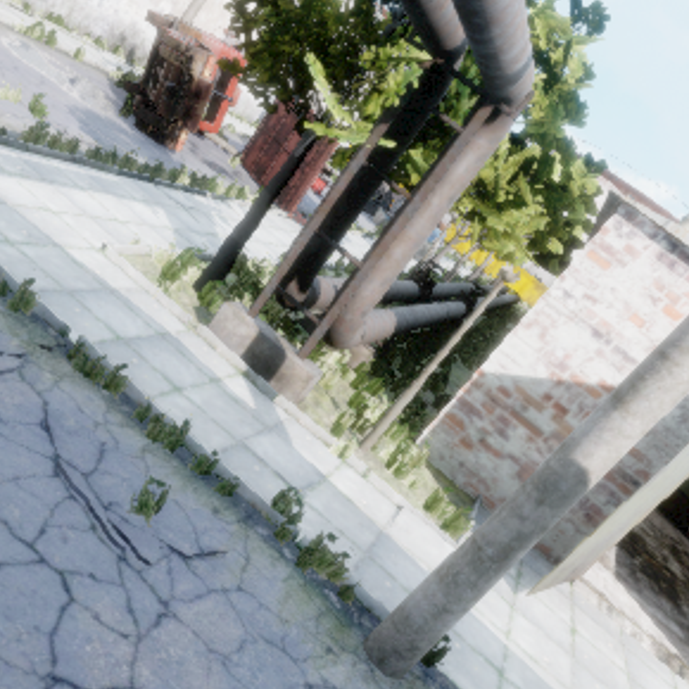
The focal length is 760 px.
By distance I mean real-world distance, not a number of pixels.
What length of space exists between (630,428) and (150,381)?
17.2ft

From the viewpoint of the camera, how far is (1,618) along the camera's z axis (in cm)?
441

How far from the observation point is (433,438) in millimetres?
13515

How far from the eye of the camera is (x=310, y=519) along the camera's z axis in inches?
336

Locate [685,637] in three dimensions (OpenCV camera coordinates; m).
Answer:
(6.17, 5.47, 14.23)

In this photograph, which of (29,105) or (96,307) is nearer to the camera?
(96,307)

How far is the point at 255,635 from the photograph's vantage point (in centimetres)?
601

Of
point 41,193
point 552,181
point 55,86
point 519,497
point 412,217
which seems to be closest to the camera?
point 519,497

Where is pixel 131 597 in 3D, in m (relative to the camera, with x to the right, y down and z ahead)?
(-1.62, 1.93, 5.40)

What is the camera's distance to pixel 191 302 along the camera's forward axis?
12.4 meters

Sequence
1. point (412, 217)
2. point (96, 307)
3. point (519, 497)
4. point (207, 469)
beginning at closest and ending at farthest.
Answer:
point (519, 497), point (207, 469), point (96, 307), point (412, 217)

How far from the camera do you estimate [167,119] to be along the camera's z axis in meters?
22.5

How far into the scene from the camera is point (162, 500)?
6.44 metres

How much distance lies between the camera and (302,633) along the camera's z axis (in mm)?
6500

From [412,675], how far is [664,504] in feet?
68.1

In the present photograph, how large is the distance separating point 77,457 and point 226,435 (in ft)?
8.77

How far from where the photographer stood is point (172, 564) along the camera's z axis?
6.09 metres

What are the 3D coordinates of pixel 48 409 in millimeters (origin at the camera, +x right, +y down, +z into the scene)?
(-2766, 619, 6762)

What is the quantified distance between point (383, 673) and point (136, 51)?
114 ft

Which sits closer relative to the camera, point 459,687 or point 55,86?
point 459,687

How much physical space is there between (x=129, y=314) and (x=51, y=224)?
2236 mm

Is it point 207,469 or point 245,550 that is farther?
point 207,469

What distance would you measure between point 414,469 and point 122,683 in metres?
7.52
